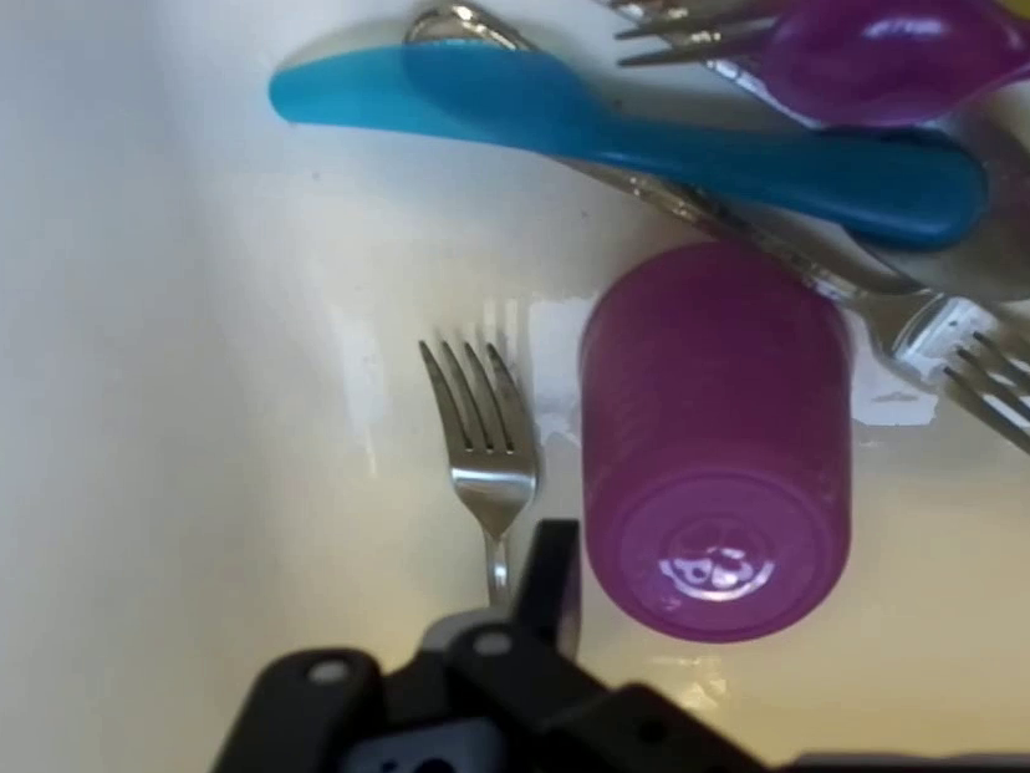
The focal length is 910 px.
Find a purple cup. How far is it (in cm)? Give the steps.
Position in the image: (717, 346)
Edge pixels: (582, 442), (850, 442)
Size in the image = 850 - 582 = 268 px
Real size ≈ 6.0 cm
Distance = focal length × real size / size in the image = 910 × 6.0 / 268 = 20.4 cm
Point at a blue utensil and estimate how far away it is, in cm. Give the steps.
Position in the image: (462, 91)
Edge pixels: (303, 64), (985, 202)
Size in the image = √((985 - 303)² + (202 - 64)²) = 696 px
Real size ≈ 16.3 cm
Distance = focal length × real size / size in the image = 910 × 16.3 / 696 = 21.3 cm
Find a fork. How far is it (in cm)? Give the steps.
Position in the image: (489, 437)
Edge pixels: (450, 478), (536, 457)
Size in the image = √((536 - 450)² + (478 - 457)²) = 89 px
Real size ≈ 2.6 cm
Distance = focal length × real size / size in the image = 910 × 2.6 / 89 = 26.6 cm
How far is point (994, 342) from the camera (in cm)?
24.3
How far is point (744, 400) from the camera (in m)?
0.19
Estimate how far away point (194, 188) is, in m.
0.22
